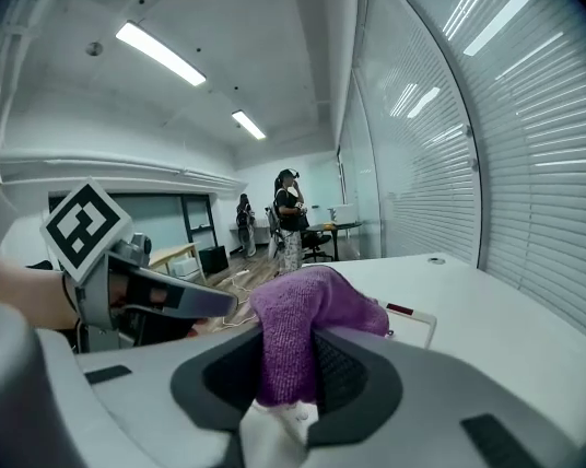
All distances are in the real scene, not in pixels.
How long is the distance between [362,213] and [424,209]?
1.508m

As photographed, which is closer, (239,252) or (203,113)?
(203,113)

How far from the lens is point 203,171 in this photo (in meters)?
2.977

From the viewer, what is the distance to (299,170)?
14.466 feet

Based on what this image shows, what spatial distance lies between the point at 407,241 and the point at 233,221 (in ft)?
15.029

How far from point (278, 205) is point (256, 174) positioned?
3.120 metres

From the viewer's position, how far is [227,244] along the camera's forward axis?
4.463 m

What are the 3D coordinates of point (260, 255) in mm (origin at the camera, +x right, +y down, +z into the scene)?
(-820, 543, 4116)

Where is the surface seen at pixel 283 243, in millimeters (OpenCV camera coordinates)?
(-124, 125, 2189)

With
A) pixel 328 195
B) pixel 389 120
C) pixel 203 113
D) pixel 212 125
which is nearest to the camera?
pixel 389 120

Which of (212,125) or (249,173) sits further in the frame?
(249,173)

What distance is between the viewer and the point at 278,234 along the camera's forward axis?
7.069 feet

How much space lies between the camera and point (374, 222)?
1631mm

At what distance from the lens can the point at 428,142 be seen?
1.882 feet

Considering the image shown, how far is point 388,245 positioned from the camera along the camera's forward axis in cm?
128.1

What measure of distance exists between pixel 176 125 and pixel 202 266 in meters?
3.045

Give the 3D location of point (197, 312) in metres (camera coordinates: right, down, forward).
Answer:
(-0.080, 0.066, 0.118)

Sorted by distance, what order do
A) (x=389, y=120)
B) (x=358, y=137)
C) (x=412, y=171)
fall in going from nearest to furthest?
1. (x=412, y=171)
2. (x=389, y=120)
3. (x=358, y=137)

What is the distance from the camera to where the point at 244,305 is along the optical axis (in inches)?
73.58

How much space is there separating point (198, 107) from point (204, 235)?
296.5cm

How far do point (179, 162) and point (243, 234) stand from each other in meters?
2.195

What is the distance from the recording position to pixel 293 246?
2.181 m

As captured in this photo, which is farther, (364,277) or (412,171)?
(412,171)
